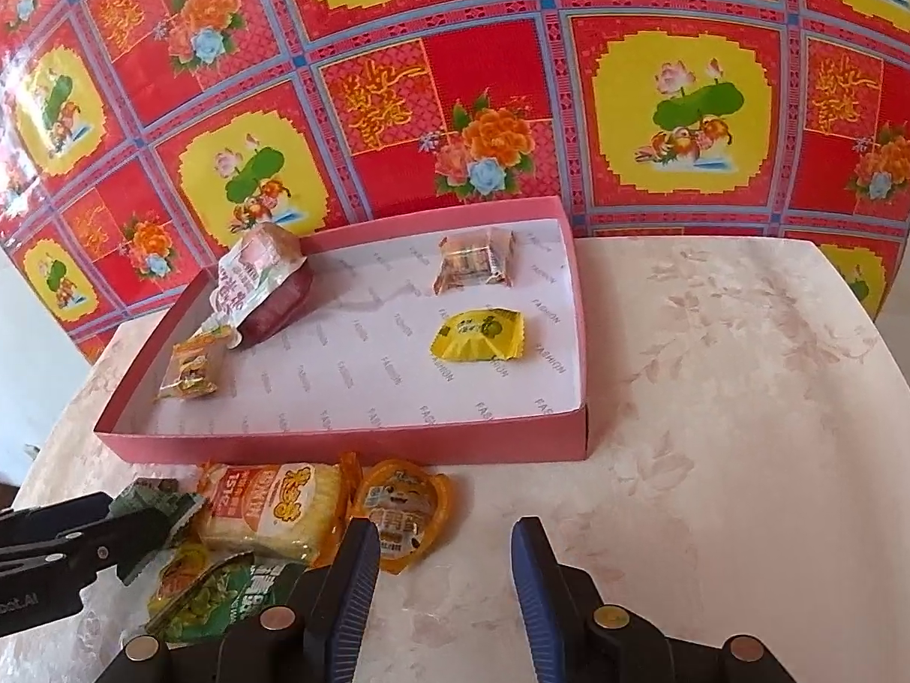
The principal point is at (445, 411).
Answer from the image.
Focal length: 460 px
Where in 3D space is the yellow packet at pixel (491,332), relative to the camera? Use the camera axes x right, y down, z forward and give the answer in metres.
(0.020, -0.036, 0.213)
